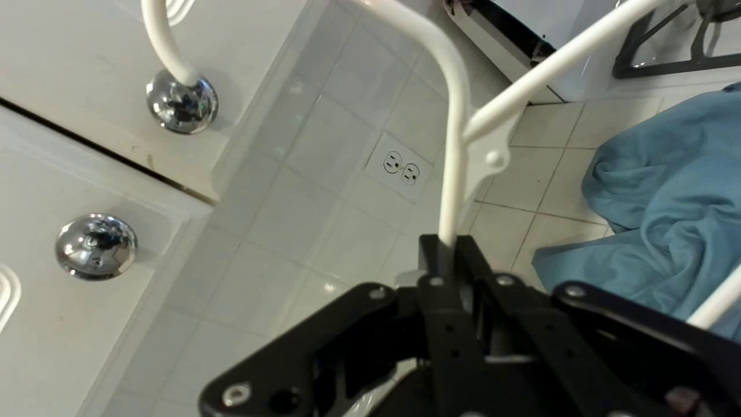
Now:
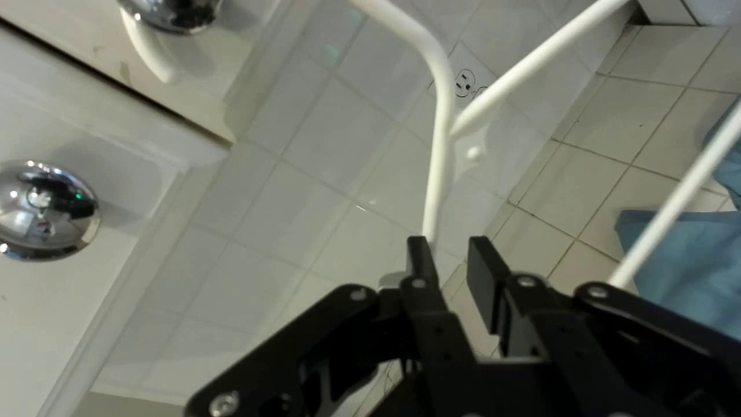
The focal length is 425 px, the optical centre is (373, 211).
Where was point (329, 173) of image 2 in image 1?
[288, 247]
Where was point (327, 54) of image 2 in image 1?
[277, 149]
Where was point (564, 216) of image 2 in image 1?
[494, 262]
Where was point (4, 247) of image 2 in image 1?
[73, 271]
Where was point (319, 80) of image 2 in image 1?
[272, 170]
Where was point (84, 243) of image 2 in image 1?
[119, 272]
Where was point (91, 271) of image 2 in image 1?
[123, 295]
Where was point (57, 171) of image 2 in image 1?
[110, 219]
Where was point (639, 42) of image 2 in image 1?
[526, 119]
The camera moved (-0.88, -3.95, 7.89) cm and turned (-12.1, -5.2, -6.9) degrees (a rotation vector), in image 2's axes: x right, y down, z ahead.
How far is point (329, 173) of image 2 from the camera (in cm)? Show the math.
Same point in image 1: (288, 247)
Lens distortion: small
Without the rotation = (288, 247) rotated by (12.1, 5.2, 6.9) degrees = (329, 149)
Parallax in y = 149 − 173 = -24 px
Pixels from centre = 149 − 211 = -62 px
Depth = (focal length × move down − pixels from centre × move ahead) ÷ parallax = (425 × (-3.95) − (-62) × 7.89) ÷ (-24) = (-1678.75 − (-489.18)) ÷ (-24) = -1189.57 ÷ (-24) = 49.6 cm
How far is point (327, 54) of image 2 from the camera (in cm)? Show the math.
Same point in image 1: (277, 149)
Lens distortion: small
Without the rotation = (277, 149) rotated by (12.1, 5.2, 6.9) degrees = (327, 45)
Parallax in y = 45 − 54 = -9 px, too small to triangulate
Estimated depth ≈ 44.0 cm
